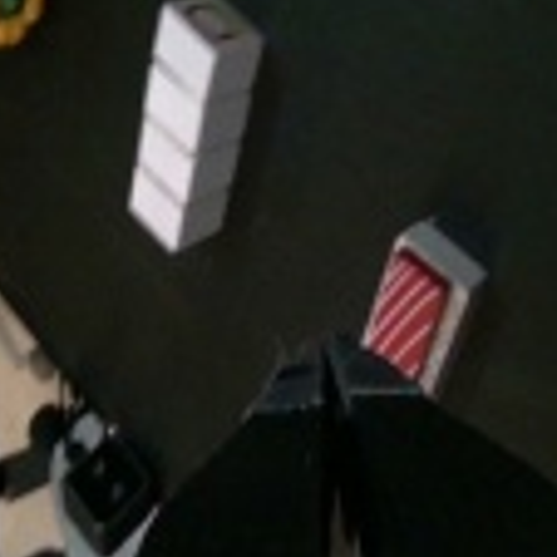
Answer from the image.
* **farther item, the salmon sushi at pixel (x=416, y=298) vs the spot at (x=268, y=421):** The salmon sushi at pixel (x=416, y=298).
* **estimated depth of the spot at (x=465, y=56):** 31.7 cm.
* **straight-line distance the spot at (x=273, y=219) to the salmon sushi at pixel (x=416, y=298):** 10.4 cm.
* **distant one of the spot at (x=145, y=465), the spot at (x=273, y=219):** The spot at (x=145, y=465).
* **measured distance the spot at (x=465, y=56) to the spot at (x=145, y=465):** 30.5 cm.
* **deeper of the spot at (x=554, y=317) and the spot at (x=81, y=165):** The spot at (x=81, y=165).
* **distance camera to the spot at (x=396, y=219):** 35.5 cm.
